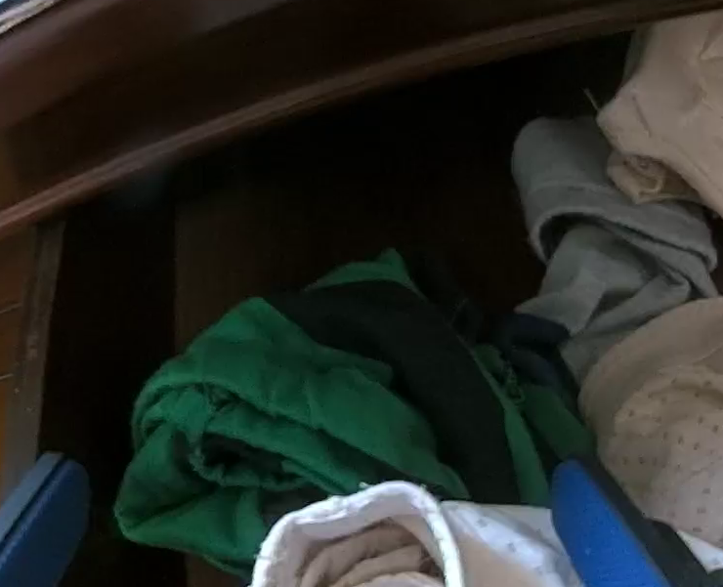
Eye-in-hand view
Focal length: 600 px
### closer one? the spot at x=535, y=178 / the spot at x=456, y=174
The spot at x=535, y=178.

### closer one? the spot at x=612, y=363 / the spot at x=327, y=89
The spot at x=327, y=89.

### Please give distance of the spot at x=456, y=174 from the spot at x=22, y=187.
0.166 metres.

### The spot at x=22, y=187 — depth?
0.145 metres.

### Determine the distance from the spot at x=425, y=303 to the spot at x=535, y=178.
0.080 metres.

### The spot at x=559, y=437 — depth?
0.161 metres.

